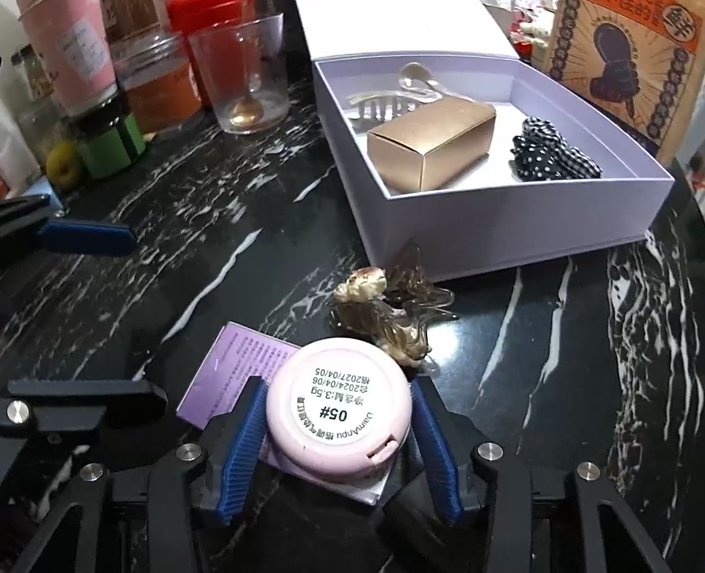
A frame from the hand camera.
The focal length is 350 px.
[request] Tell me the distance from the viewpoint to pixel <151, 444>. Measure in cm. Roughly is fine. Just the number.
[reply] 13
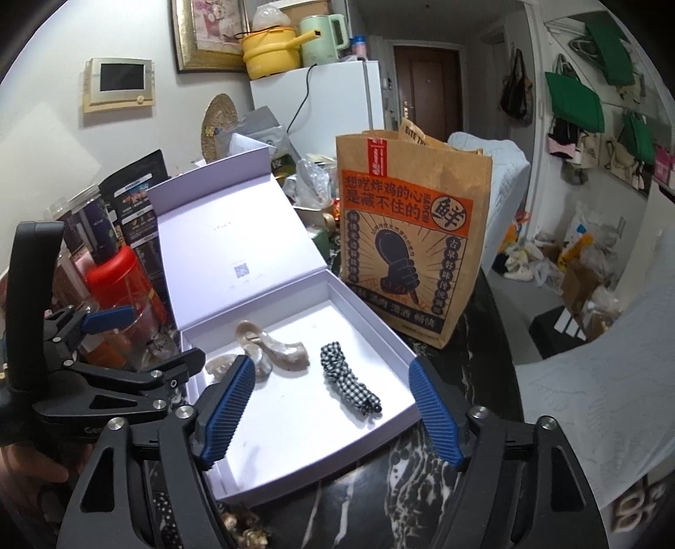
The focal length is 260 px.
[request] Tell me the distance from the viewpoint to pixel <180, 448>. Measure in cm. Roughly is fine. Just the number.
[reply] 6
